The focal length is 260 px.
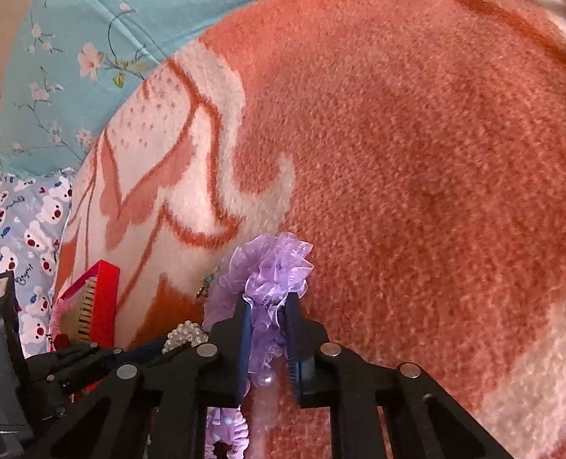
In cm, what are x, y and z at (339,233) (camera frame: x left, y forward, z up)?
(-3.0, 13.7, -0.2)

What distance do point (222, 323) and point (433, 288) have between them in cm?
8.6

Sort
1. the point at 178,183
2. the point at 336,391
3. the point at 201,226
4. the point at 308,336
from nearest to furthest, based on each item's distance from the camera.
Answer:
the point at 336,391 < the point at 308,336 < the point at 201,226 < the point at 178,183

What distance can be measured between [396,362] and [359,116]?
0.448 feet

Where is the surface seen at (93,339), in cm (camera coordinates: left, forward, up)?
(18.8, 19.7, -11.0)

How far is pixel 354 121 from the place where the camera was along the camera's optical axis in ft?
0.494

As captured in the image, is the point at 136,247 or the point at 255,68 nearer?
the point at 255,68

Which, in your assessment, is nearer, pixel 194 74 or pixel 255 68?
pixel 255 68

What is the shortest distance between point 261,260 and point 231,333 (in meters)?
0.047

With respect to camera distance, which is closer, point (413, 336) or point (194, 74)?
point (413, 336)

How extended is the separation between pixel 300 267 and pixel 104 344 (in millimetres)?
228

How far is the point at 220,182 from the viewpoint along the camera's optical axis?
23.0 centimetres

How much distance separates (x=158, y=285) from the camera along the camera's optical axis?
0.218 metres

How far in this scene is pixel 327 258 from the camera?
136 mm

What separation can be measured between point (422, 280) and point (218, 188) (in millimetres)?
183

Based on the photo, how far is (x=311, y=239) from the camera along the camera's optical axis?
0.148 metres

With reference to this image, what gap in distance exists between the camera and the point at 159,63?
0.303 meters

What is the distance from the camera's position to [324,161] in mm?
160

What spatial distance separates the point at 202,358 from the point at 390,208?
10.4cm

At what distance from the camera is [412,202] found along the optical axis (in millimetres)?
114

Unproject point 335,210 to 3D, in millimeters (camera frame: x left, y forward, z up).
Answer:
(-29, 144, 10)

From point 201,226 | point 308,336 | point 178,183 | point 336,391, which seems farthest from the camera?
point 178,183

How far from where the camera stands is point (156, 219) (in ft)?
0.836
